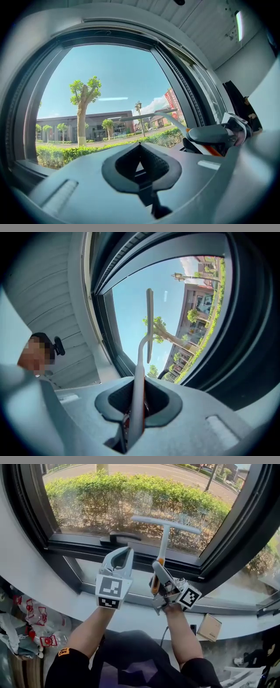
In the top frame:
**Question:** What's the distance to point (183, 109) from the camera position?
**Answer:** 29.6 cm

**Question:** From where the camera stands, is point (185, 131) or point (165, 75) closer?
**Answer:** point (185, 131)

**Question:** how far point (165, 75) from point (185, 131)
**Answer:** 37.5 cm

